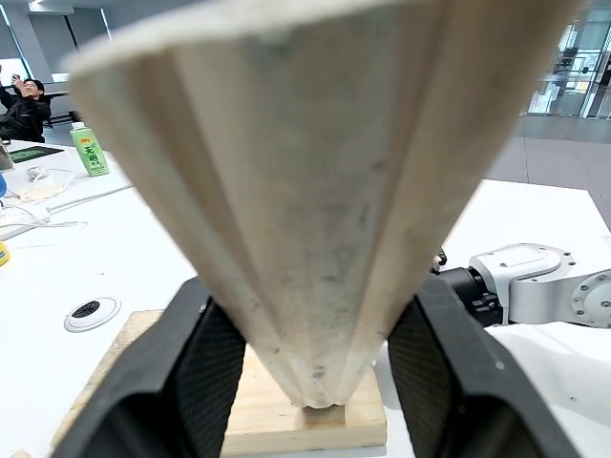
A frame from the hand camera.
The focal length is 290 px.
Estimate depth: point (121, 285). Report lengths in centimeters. Approximately 38.7 centimeters.
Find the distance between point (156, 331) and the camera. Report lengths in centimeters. The depth is 5.9 centimeters.
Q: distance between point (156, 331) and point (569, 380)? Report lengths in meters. Best guess: 0.334 meters.
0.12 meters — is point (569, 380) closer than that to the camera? Nope
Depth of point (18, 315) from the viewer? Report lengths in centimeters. Its depth is about 35.0 centimeters.
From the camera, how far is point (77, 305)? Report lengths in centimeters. Roughly 35.8 centimeters.
